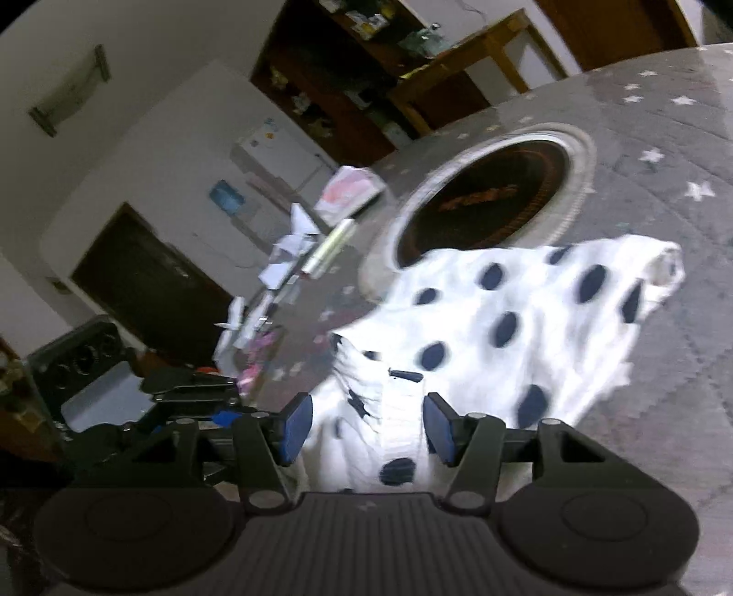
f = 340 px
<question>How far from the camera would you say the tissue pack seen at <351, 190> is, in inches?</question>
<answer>23.9 in</answer>
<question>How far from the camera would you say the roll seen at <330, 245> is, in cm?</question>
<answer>62.7 cm</answer>
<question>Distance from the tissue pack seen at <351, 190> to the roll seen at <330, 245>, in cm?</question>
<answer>11.2 cm</answer>
